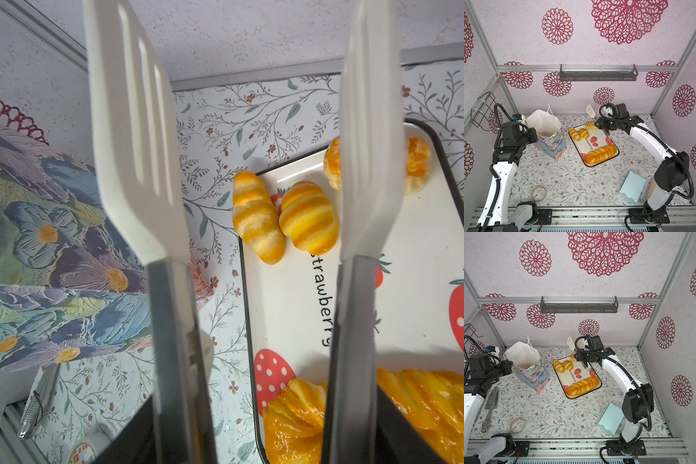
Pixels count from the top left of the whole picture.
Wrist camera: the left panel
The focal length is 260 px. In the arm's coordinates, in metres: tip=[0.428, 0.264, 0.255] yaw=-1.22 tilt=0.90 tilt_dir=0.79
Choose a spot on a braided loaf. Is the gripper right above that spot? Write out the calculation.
Braided loaf: at (455, 418)
Spot straight below the gripper: (363, 335)
Gap right in the image: about 0.070 m
Gap up in the image: about -0.056 m
Image right, in the arm's axes = (cos(yaw), sin(yaw)) = (cos(-1.22), sin(-1.22)) = (0.344, -0.939)
Image up, in the arm's axes = (-sin(yaw), cos(yaw)) = (0.939, 0.344)
Move = gap right * image right + gap up * image up = 0.070 * (0.344, -0.939) + (-0.056) * (0.939, 0.344) = (-0.029, -0.085) m
New position = tip + move = (0.428, 0.264) + (-0.029, -0.085) = (0.399, 0.179) m
Distance to move = sqrt((-0.029)^2 + (-0.085)^2) = 0.090 m
Lined up (within 0.02 m)? 0.090 >= 0.02, so no
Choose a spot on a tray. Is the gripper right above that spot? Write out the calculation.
Tray: at (423, 261)
Spot straight below the gripper: (363, 335)
Gap right in the image: about 0.069 m
Gap up in the image: about 0.070 m
Image right, in the arm's axes = (cos(yaw), sin(yaw)) = (cos(-1.22), sin(-1.22)) = (0.344, -0.939)
Image up, in the arm's axes = (-sin(yaw), cos(yaw)) = (0.939, 0.344)
Move = gap right * image right + gap up * image up = 0.069 * (0.344, -0.939) + 0.070 * (0.939, 0.344) = (0.089, -0.041) m
New position = tip + move = (0.428, 0.264) + (0.089, -0.041) = (0.517, 0.223) m
Distance to move = sqrt(0.089^2 + (-0.041)^2) = 0.098 m
Lined up (within 0.02 m)? 0.098 >= 0.02, so no
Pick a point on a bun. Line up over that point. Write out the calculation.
Bun: at (417, 165)
Spot straight below the gripper: (363, 335)
Gap right in the image: about 0.077 m
Gap up in the image: about 0.156 m
Image right, in the arm's axes = (cos(yaw), sin(yaw)) = (cos(-1.22), sin(-1.22)) = (0.344, -0.939)
Image up, in the arm's axes = (-sin(yaw), cos(yaw)) = (0.939, 0.344)
Move = gap right * image right + gap up * image up = 0.077 * (0.344, -0.939) + 0.156 * (0.939, 0.344) = (0.173, -0.019) m
New position = tip + move = (0.428, 0.264) + (0.173, -0.019) = (0.601, 0.245) m
Distance to move = sqrt(0.173^2 + (-0.019)^2) = 0.174 m
Lined up before the move (within 0.02 m)? 0.174 >= 0.02, so no
